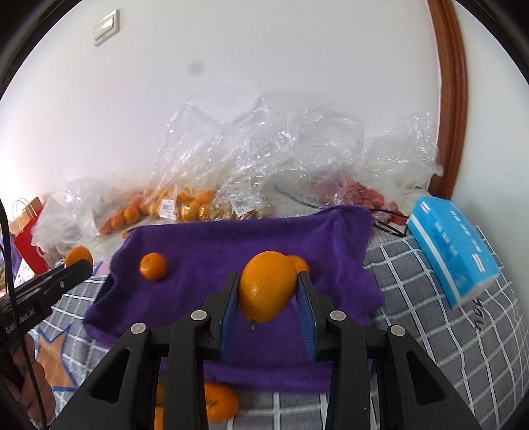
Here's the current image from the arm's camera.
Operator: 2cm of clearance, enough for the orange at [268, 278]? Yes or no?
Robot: No.
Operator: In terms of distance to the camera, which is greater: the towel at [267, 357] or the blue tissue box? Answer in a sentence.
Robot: The farther one is the blue tissue box.
